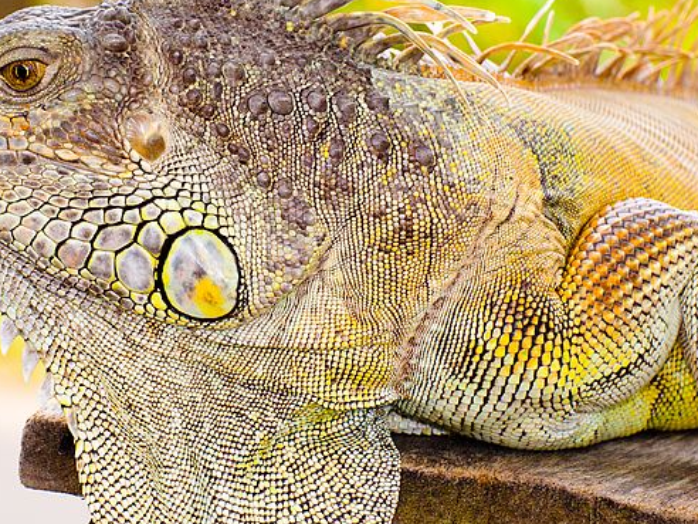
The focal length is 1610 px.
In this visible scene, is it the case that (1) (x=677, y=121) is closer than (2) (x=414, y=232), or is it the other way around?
(2) (x=414, y=232)

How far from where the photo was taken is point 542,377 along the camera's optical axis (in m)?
2.37

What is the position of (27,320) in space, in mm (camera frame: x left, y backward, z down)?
(451, -2245, 82)

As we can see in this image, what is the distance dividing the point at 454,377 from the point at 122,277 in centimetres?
54

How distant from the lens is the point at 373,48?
2.38m

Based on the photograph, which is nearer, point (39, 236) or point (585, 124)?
point (39, 236)

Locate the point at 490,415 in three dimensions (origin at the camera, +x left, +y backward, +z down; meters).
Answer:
(-0.21, -2.43, 0.23)

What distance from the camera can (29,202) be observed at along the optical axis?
6.99 ft

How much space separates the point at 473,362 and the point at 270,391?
1.01 ft

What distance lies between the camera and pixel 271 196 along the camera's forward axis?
218 centimetres

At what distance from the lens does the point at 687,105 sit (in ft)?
10.2

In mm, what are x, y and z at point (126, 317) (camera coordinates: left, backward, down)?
(306, -2212, 77)

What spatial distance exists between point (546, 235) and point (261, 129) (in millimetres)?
489

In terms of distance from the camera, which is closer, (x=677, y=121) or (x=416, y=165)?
(x=416, y=165)

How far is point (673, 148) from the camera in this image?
2821mm

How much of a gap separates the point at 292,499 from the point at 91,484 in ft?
1.05

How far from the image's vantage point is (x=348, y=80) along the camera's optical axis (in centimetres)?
231

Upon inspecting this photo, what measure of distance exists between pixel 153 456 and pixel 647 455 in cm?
78

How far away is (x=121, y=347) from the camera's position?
2240 millimetres

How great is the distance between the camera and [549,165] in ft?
8.20

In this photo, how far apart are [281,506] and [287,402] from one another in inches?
6.1
